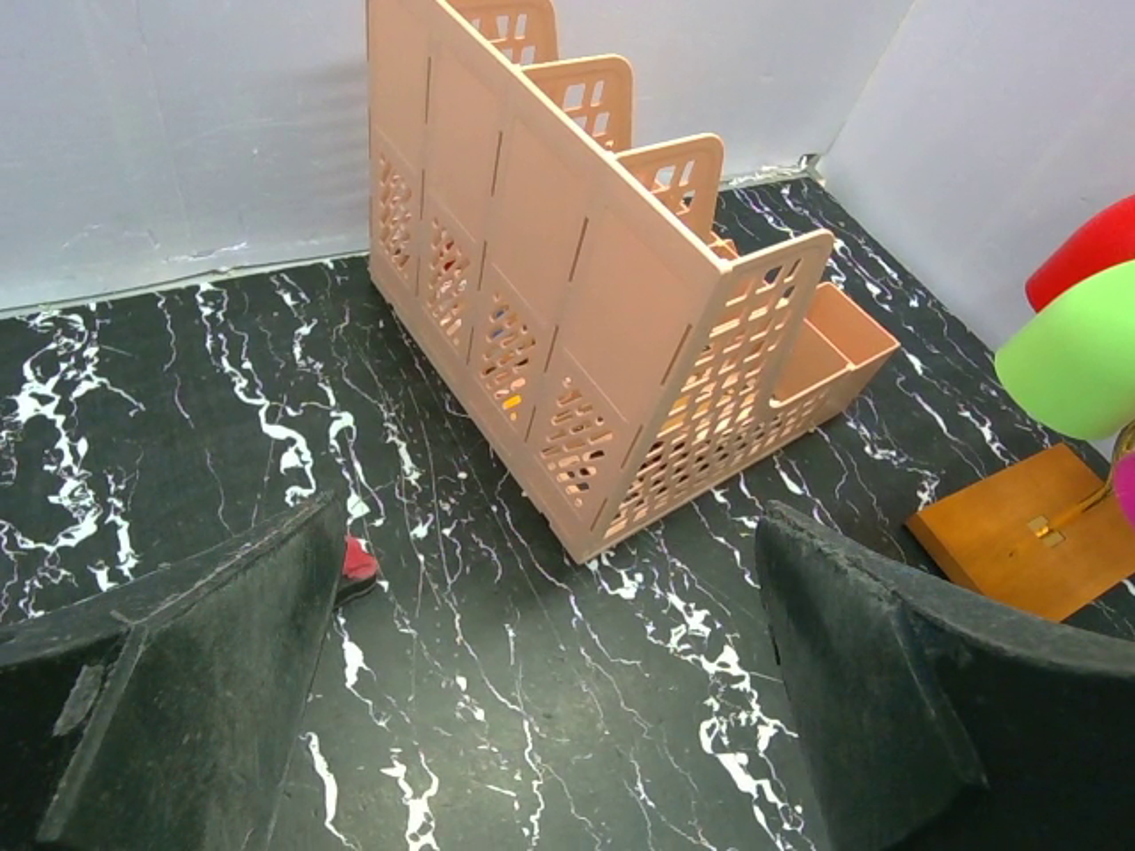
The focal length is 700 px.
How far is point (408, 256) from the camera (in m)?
0.54
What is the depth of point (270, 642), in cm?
11.0
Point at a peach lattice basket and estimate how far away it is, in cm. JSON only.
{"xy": [632, 362], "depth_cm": 35.2}
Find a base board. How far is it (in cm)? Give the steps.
Pixel: (976, 532)
Opposite edges: (989, 478), (1074, 610)
Size in pixels = sqrt((1074 - 989)^2 + (610 - 478)^2) = 157 px
True size: about 11.9 cm
Depth = focal length * true size / size in pixels = 700 * 11.9 / 157 = 53.1 cm
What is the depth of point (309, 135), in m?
0.56
